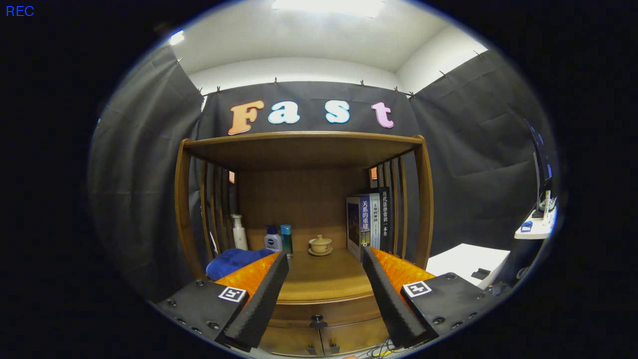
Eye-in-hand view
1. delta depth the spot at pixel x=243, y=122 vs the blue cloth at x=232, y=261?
The spot at pixel x=243, y=122 sits 66.2 cm further back.
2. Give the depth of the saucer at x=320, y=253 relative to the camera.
Roughly 54.4 cm from the viewpoint.
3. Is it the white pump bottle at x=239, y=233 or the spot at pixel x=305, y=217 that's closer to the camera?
The white pump bottle at x=239, y=233 is closest.
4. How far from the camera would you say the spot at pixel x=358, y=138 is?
The depth is 32.4 cm.
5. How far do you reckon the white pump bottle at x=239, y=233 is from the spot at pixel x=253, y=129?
Roughly 83.9 cm.
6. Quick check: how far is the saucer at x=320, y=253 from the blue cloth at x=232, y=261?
Estimated: 31.4 cm.
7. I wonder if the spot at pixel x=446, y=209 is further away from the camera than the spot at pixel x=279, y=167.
Yes
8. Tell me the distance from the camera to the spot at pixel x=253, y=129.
100.2 cm.
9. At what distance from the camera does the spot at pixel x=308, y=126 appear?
104.8 cm.
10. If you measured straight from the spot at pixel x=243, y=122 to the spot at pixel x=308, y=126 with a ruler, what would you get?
Just about 48.3 cm.
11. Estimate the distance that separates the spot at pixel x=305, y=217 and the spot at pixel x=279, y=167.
About 24.3 cm.
